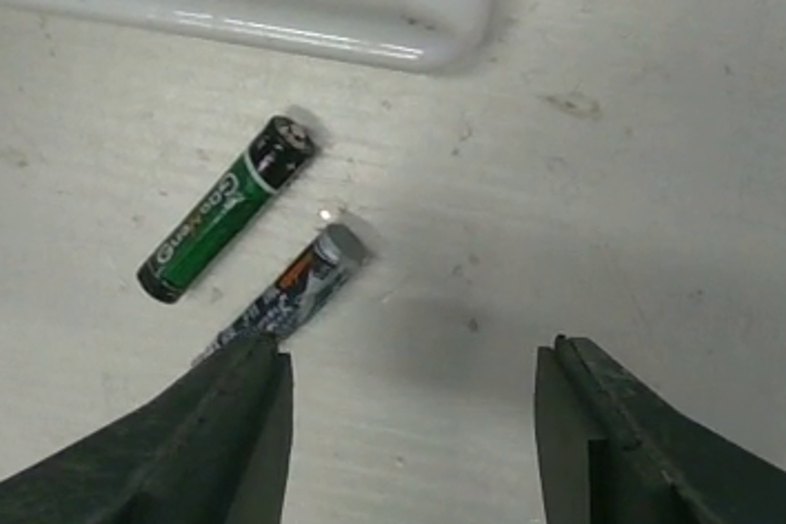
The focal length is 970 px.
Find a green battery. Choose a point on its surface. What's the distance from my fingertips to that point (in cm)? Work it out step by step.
Where the fingertips would meet: pixel (411, 350), depth ≈ 14.9 cm
Green battery: pixel (283, 145), depth ≈ 17.1 cm
Ahead = object depth − fingertip depth = 17.1 − 14.9 = 2.2 cm
Right of the fingertips ≈ -2.3 cm
Down from the fingertips ≈ -3.4 cm
Total distance = √(ahead² + right² + down²) = √(2.2² + (-2.3)² + (-3.4)²) = 4.7 cm
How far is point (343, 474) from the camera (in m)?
0.197
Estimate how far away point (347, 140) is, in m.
0.177
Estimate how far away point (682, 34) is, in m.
0.161
